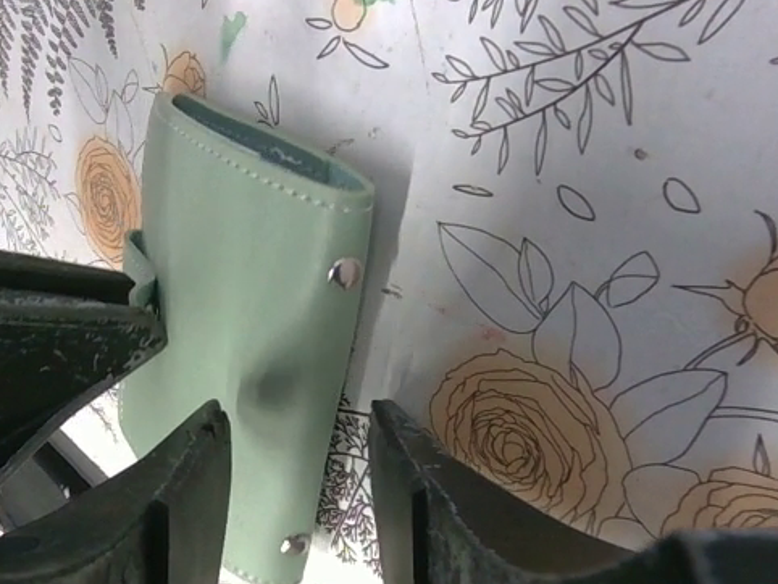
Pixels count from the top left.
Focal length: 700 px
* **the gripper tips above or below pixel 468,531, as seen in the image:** above
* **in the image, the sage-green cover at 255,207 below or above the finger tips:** above
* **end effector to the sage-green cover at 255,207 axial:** 1.0 in
